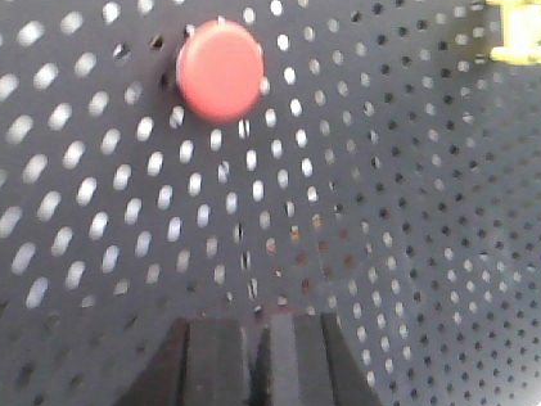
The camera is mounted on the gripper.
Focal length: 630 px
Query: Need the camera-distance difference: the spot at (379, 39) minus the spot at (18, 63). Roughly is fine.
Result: The spot at (379, 39) is more remote from the camera than the spot at (18, 63) by 105 millimeters.
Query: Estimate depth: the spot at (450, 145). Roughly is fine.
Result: The camera sees the spot at (450, 145) at a depth of 377 millimeters.
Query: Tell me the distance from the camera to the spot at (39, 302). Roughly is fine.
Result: Measured from the camera, the spot at (39, 302) is 252 millimeters away.
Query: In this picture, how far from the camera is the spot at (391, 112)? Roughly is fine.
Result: The estimated depth of the spot at (391, 112) from the camera is 343 millimeters.
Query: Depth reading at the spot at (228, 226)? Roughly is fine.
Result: The spot at (228, 226) has a depth from the camera of 296 millimeters.
